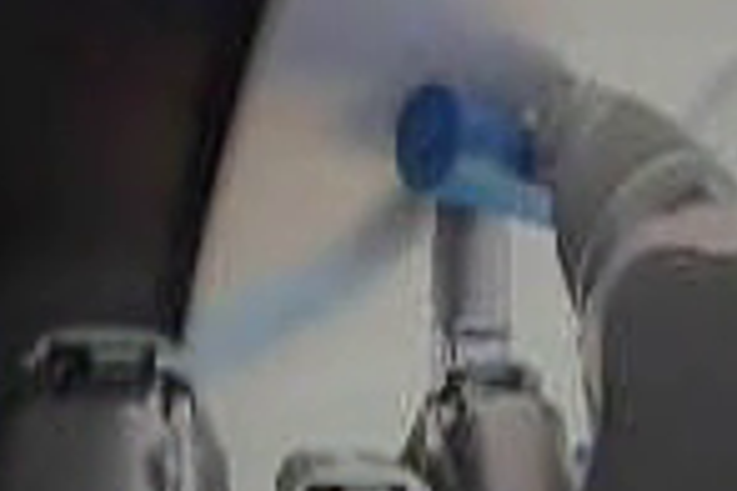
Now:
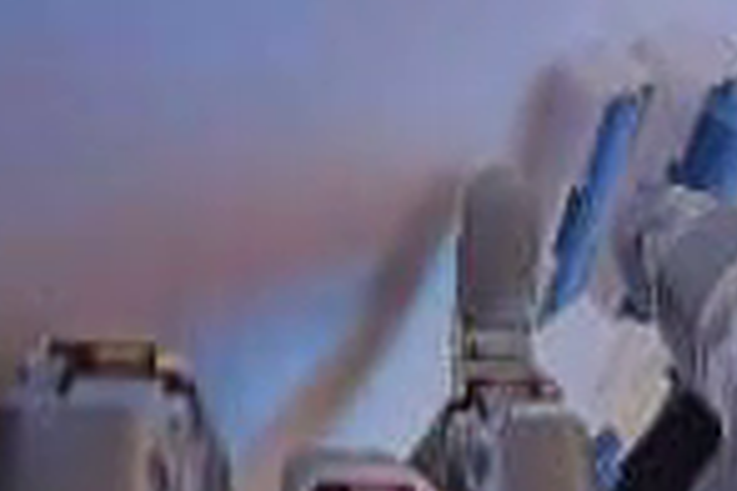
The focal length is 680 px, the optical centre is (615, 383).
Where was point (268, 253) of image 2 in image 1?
[531, 38]
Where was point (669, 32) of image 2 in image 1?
out of view
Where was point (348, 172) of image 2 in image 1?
[609, 21]
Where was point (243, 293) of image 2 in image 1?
[498, 57]
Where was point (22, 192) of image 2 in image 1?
out of view
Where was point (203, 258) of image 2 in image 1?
[497, 0]
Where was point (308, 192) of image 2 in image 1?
[580, 13]
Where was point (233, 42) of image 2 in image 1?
out of view
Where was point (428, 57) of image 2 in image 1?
out of view
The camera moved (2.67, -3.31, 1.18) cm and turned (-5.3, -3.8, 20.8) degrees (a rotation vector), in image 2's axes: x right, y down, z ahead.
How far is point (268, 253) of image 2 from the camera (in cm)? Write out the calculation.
Same point in image 1: (531, 38)
Lens distortion: too large to triangulate
Depth ≈ 9.1 cm
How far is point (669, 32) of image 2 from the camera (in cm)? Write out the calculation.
Same point in image 1: out of view, so can't triangulate
Depth ≈ 15.7 cm
